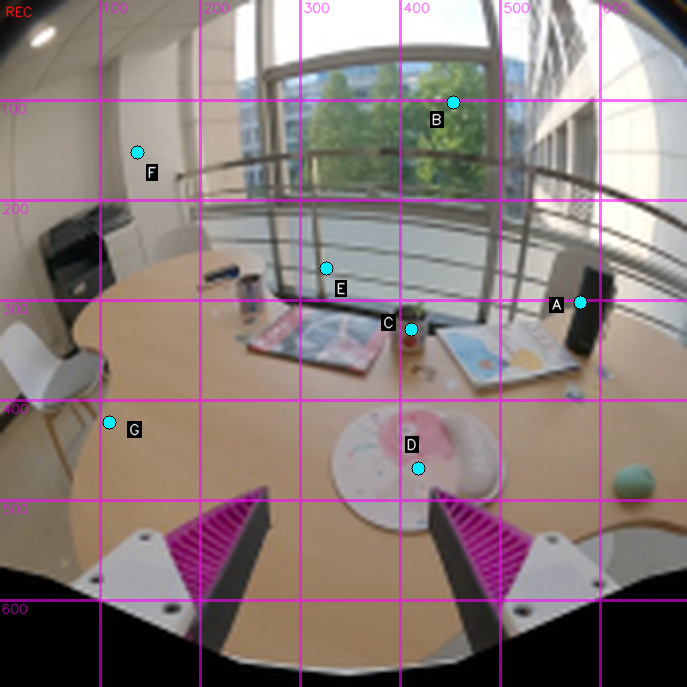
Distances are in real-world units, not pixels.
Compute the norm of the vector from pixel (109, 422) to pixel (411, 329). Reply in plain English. Taking depth into account, pixel (109, 422) and pixel (411, 329) are 24.9 inches apart.
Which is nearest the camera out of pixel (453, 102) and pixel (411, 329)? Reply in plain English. Pixel (453, 102) and pixel (411, 329) differ in depth, and the closer of them is pixel (411, 329).
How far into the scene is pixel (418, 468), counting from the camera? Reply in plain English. The camera sees pixel (418, 468) at a depth of 17.5 inches.
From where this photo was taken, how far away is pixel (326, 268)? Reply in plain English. The depth at pixel (326, 268) is 92.4 inches.
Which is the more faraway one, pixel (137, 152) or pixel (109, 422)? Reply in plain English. Of the pair pixel (137, 152) and pixel (109, 422), the one farther out is pixel (137, 152).
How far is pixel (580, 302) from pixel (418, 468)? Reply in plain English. As the crow flies, pixel (580, 302) to pixel (418, 468) is 21.2 inches.
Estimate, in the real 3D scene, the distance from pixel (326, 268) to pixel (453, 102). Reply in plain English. Taking depth into account, pixel (326, 268) and pixel (453, 102) are 56.1 inches apart.
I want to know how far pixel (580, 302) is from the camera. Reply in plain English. Measured from the camera, pixel (580, 302) is 24.4 inches away.
